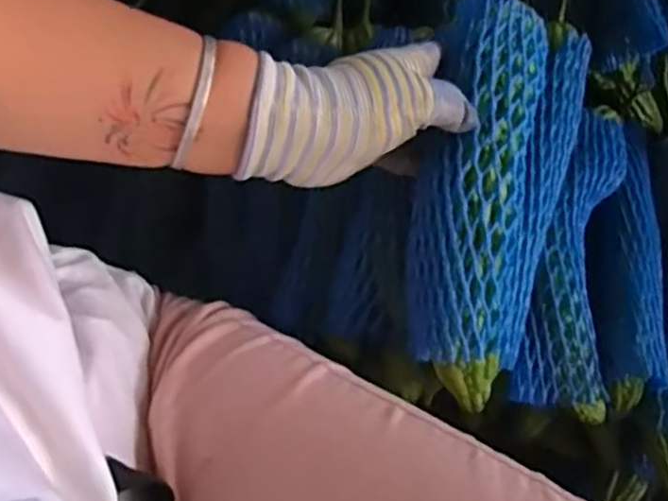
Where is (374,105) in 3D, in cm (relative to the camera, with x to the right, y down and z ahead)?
(2.1, -7.1, 34.4)

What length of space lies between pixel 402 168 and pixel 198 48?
16.7cm

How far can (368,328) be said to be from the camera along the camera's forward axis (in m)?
0.453

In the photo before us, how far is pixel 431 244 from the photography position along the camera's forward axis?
40.5cm

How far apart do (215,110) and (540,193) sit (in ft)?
0.772

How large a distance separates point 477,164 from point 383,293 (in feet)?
0.355

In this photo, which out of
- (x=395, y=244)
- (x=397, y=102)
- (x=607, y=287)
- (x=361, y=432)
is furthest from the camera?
(x=607, y=287)

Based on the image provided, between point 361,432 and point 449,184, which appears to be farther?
point 449,184

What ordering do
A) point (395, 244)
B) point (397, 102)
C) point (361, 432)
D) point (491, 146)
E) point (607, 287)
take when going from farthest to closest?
point (607, 287)
point (395, 244)
point (491, 146)
point (397, 102)
point (361, 432)

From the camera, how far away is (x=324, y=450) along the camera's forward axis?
0.305 meters

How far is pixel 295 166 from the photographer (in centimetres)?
35.6

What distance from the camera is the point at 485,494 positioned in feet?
0.872

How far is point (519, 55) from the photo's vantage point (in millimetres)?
415

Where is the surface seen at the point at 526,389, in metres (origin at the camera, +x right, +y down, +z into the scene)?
(0.133, 0.097, 0.466)

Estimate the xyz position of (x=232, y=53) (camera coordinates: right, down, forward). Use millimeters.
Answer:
(-45, -91, 331)

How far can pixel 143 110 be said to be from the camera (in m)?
0.318

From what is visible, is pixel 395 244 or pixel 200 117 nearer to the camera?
pixel 200 117

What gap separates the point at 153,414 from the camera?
1.149 ft

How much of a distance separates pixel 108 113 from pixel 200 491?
16.9cm

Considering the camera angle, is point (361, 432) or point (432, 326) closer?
point (361, 432)

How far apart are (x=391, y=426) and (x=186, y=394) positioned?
108mm

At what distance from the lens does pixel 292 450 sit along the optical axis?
0.310 meters

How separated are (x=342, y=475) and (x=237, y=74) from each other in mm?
184
